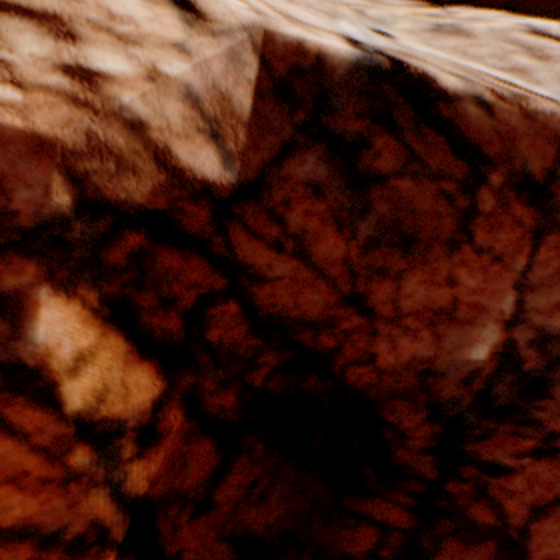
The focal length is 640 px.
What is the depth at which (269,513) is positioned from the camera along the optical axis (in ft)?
15.1

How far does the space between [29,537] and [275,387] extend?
1.95 m

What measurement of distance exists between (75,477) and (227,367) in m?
1.28

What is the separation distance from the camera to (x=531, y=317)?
496cm

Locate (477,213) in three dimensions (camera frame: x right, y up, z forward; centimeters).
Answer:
(149, 46, 517)

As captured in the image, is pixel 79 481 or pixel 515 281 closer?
pixel 79 481

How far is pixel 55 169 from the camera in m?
3.43

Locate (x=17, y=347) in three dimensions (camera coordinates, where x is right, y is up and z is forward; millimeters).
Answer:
(-1321, -347, 3146)

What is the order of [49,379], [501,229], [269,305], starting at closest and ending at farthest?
[49,379] < [269,305] < [501,229]

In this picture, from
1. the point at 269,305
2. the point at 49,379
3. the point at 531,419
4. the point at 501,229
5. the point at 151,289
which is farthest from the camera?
the point at 501,229

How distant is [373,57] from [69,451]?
11.8ft

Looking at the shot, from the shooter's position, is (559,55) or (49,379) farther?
(559,55)

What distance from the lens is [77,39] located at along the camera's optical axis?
160 inches

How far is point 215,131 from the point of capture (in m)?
4.36

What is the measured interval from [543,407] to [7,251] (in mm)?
3828

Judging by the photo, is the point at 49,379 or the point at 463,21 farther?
the point at 463,21

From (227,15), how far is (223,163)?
1099 mm

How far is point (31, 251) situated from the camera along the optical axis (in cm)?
329

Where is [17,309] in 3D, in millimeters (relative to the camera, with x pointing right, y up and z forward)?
(-1326, -161, 3195)

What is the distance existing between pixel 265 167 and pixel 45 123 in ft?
5.24

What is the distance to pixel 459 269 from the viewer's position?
16.3ft

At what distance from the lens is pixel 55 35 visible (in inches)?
158

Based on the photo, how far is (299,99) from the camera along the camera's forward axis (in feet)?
15.9
